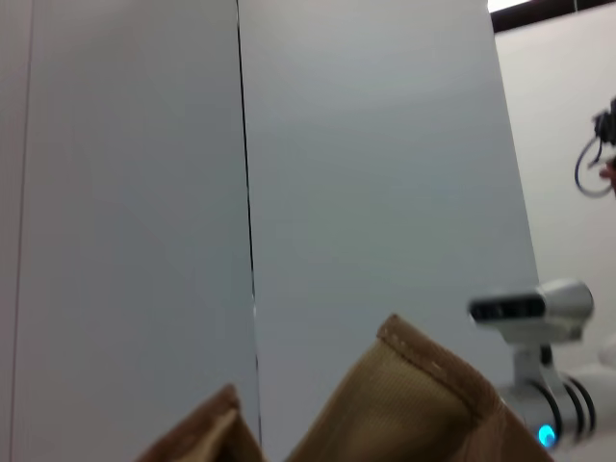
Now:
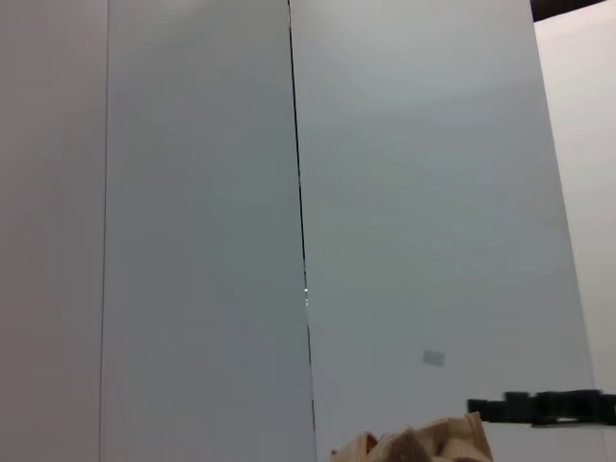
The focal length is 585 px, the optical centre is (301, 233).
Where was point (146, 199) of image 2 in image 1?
[73, 194]
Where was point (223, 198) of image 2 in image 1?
[163, 196]
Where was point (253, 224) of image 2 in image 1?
[197, 226]
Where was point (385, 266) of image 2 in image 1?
[339, 272]
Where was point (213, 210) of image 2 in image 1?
[151, 209]
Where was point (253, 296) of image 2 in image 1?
[196, 306]
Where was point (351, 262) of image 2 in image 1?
[303, 268]
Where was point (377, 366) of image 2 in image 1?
[330, 380]
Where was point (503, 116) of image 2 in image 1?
[462, 116]
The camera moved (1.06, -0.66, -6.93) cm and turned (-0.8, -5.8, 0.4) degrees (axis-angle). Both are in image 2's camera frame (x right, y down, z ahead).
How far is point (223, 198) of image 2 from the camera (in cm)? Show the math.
In image 1: (163, 196)
Lens distortion: small
Corrected for the turn = (163, 196) rotated by (0.8, 5.8, -0.4) degrees = (224, 189)
Shift in y = 189 - 198 = -9 px, too small to triangulate
Depth by eye ≈ 80.6 cm
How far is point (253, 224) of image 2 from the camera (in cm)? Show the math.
In image 1: (197, 226)
Lens distortion: small
Corrected for the turn = (197, 226) rotated by (0.8, 5.8, -0.4) degrees = (257, 218)
Shift in y = 218 - 224 = -6 px, too small to triangulate
Depth by eye ≈ 85.6 cm
